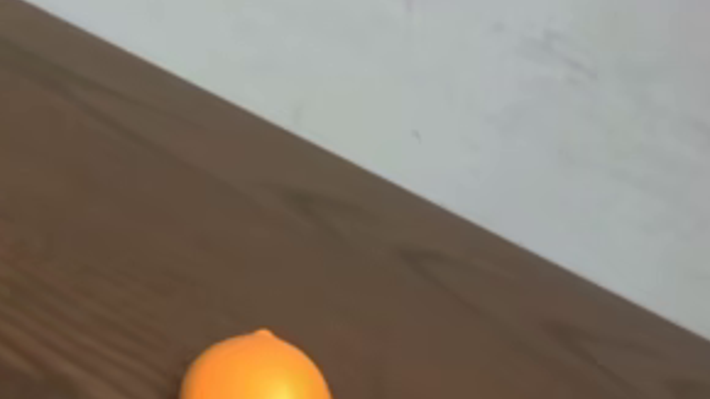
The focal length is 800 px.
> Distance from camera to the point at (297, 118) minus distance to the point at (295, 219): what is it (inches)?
About 4.1 in
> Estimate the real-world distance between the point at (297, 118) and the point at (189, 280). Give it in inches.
About 9.5 in
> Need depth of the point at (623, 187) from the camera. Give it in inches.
About 24.4 in
